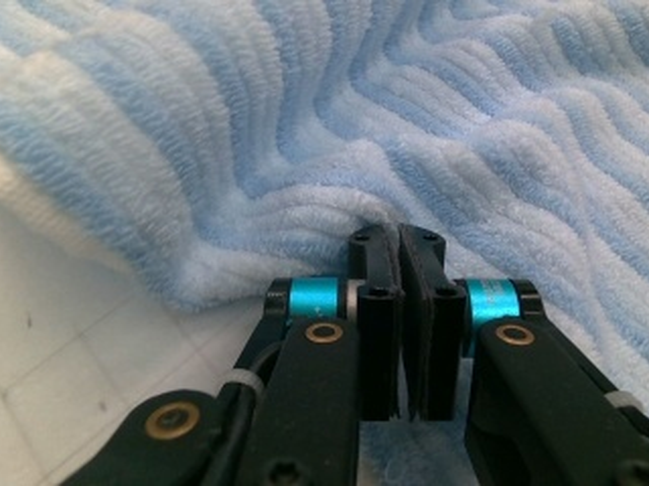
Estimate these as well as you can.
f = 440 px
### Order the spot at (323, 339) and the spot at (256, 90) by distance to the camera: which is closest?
the spot at (323, 339)

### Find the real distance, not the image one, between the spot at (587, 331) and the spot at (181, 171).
10.3cm

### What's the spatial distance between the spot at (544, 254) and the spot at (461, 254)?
1.8cm

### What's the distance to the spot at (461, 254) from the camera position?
10.2cm

